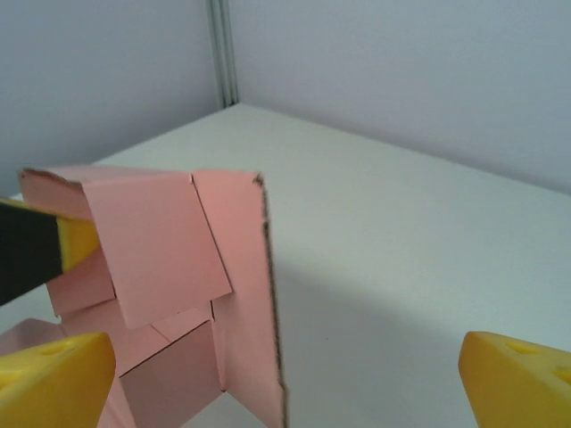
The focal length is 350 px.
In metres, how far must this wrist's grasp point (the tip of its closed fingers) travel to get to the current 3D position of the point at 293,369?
0.223

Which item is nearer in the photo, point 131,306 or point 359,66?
point 131,306

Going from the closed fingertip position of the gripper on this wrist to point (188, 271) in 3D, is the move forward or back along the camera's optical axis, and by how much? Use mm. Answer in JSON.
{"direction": "forward", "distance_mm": 32}

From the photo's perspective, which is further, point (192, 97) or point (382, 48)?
point (192, 97)

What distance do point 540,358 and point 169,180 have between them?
0.396 ft

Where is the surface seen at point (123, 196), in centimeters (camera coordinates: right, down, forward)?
(-5.6, -0.6, 11.8)

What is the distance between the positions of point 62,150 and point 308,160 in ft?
1.478

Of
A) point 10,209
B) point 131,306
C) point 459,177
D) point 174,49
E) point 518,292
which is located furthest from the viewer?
point 174,49

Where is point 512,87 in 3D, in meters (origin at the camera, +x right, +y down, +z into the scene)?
(0.322, -0.180, 0.493)

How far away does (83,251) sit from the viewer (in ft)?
0.716

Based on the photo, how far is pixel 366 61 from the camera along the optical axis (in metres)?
0.618

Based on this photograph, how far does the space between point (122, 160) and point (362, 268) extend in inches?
18.28

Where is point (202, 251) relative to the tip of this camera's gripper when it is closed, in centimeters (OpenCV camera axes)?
(-3.3, -2.2, 3.7)

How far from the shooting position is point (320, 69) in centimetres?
68.6

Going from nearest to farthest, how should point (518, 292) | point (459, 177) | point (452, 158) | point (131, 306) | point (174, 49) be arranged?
point (131, 306) < point (518, 292) < point (459, 177) < point (452, 158) < point (174, 49)

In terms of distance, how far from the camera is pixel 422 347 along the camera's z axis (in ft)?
1.005

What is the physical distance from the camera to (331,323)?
330 mm

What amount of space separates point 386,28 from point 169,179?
0.562 m

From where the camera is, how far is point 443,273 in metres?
0.374

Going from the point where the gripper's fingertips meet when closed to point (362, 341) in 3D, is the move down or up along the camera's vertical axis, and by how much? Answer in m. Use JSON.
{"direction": "down", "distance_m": 0.080}

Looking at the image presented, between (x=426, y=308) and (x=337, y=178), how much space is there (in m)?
0.251

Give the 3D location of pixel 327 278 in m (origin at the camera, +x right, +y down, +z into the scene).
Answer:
(0.044, 0.070, 0.375)

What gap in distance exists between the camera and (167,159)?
60.5cm

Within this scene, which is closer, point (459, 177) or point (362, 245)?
point (362, 245)

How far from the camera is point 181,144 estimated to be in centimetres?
64.9

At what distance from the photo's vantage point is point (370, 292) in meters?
0.357

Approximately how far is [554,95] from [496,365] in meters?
0.534
